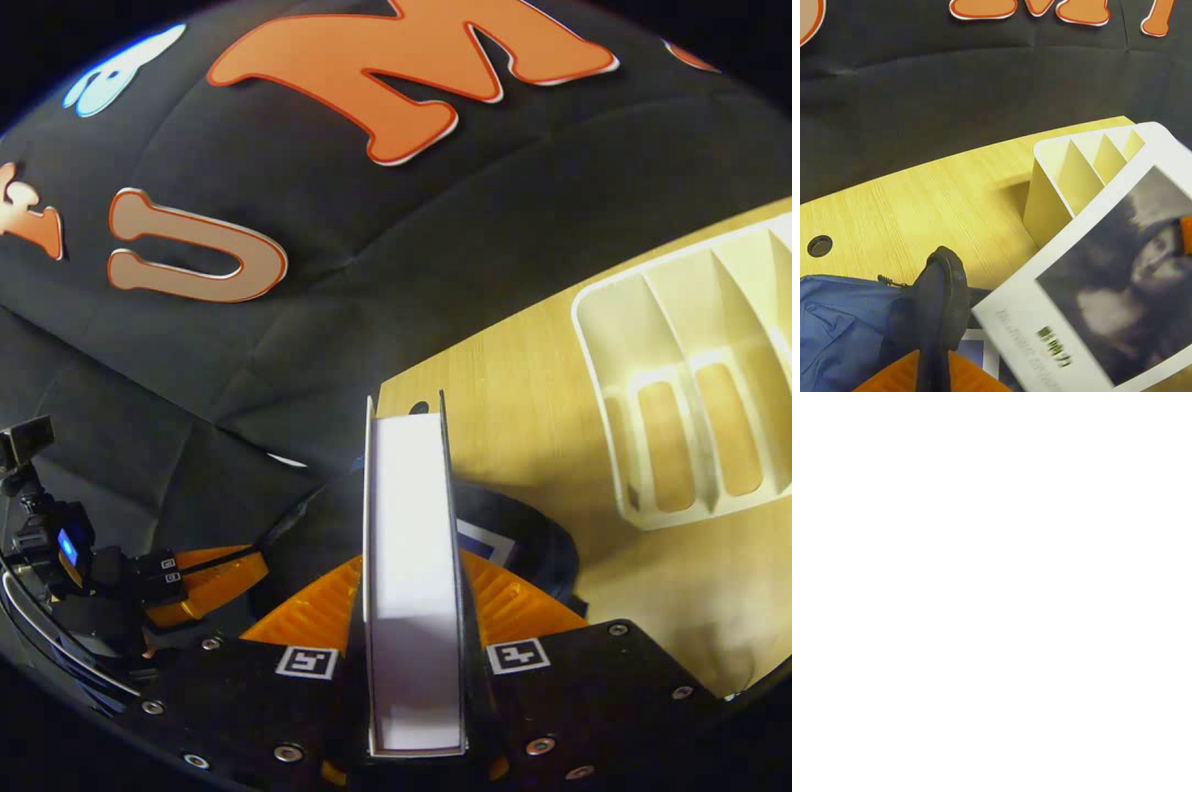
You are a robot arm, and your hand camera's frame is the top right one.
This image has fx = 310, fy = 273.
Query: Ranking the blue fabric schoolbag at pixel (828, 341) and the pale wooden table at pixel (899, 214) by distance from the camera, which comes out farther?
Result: The pale wooden table, by depth.
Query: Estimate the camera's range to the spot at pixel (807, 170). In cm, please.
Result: Depth: 52.2 cm.
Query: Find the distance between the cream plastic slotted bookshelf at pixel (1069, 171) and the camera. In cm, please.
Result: Estimated at 58.5 cm.
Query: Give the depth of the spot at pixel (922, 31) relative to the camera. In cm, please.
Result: 40.7 cm from the camera.
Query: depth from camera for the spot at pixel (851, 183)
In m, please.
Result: 0.634 m from the camera.
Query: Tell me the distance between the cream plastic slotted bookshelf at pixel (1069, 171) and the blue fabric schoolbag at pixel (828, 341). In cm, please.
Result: About 52.9 cm, straight-line.
